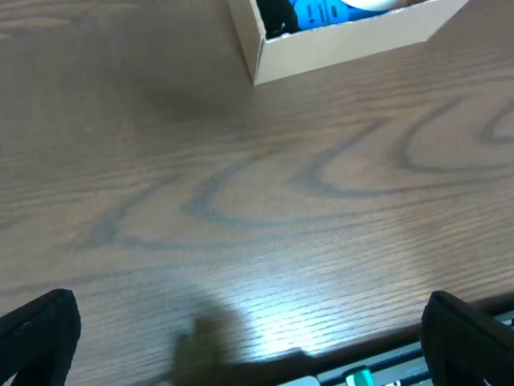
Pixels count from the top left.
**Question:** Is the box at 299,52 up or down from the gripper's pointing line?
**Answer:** Move up.

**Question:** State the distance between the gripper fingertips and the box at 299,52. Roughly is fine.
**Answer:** My estimate: 26 cm.

